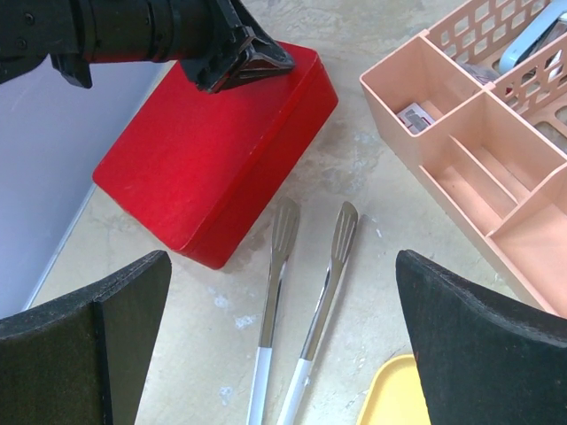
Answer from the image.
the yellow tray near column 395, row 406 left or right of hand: Right.
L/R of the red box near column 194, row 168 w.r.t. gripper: Left.
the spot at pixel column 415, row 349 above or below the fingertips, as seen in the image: Below.
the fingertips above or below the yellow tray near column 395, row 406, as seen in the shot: Above.
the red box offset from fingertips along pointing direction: 211 millimetres.
